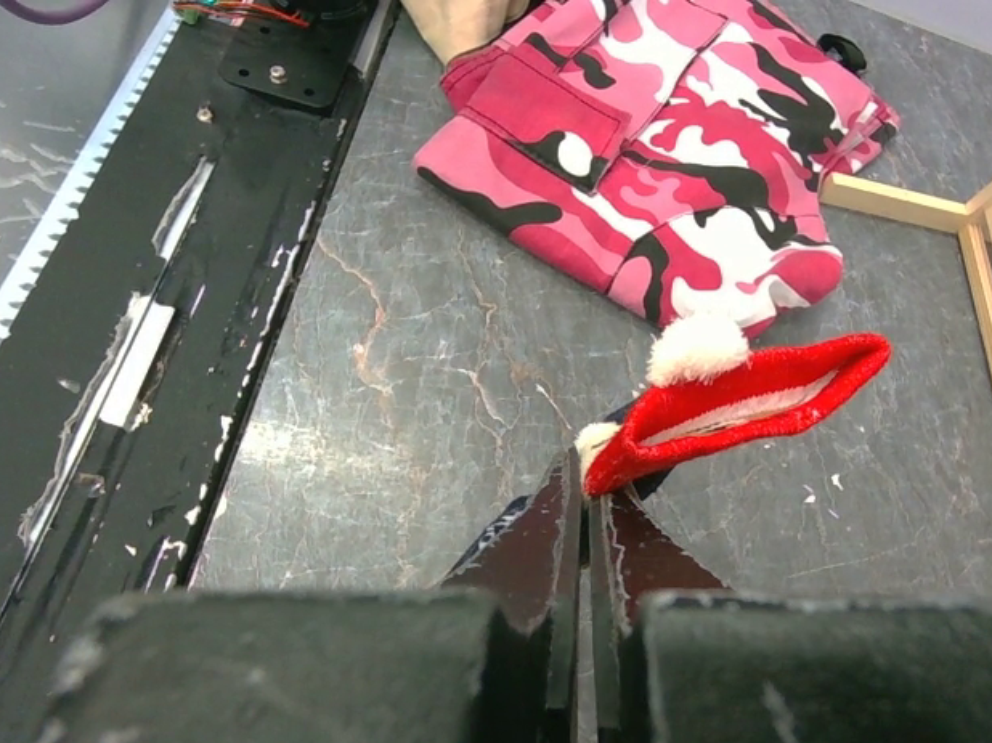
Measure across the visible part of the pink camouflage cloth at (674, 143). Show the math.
Real span ≈ 26.3 cm
Endpoints: (496, 41), (826, 230)
Apparent span = √((826 − 496)² + (230 − 41)²) = 380 px
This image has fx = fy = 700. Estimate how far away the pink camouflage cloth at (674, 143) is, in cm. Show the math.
Depth = focal length × real span / apparent span = 700 × 26.3 / 380 = 48.4 cm
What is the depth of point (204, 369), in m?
0.37
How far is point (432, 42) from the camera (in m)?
0.49
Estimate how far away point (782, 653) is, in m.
0.03
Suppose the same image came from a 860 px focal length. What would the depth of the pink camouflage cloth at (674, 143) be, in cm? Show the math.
Depth = focal length × real span / apparent span = 860 × 26.3 / 380 = 59.5 cm
